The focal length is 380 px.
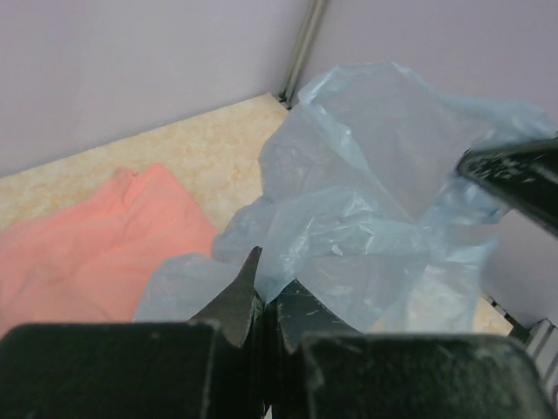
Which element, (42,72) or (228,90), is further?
(228,90)

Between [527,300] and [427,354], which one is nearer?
[427,354]

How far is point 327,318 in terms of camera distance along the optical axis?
8.6 cm

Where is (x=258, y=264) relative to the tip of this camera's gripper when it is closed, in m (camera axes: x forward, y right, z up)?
(-0.020, -0.003, 0.001)

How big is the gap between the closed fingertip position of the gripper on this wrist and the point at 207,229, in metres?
0.477

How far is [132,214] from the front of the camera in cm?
57.9

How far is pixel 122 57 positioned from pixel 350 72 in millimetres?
471

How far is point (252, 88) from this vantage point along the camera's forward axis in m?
0.863

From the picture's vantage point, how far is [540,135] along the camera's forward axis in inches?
8.01

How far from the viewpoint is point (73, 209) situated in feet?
1.813

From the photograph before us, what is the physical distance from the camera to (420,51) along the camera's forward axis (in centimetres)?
68.0

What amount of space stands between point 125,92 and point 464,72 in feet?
1.896

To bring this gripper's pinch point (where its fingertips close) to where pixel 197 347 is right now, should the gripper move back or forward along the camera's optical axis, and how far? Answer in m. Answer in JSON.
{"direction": "back", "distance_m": 0.114}

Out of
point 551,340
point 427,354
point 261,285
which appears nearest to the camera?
point 427,354

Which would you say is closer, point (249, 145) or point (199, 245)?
point (199, 245)

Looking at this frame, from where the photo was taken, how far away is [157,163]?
66.2 cm

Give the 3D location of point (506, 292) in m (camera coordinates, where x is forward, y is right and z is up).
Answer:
(0.746, 0.444, -0.163)

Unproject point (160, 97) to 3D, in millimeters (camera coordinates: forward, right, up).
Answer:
(696, -222, 209)

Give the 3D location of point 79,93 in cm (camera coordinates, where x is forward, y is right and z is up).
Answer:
(58.2, -31.5, 18.3)

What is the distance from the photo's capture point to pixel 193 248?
581 millimetres

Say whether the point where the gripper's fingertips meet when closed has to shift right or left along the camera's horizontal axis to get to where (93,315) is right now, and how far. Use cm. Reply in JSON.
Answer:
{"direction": "left", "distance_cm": 23.3}

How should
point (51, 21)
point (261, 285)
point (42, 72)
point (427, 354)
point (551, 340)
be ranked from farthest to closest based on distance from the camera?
point (551, 340), point (42, 72), point (51, 21), point (261, 285), point (427, 354)

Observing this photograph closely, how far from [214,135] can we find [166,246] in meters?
0.293

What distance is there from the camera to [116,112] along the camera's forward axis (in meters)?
0.652

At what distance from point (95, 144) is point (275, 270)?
2.160 ft

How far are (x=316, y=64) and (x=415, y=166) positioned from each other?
0.703 meters
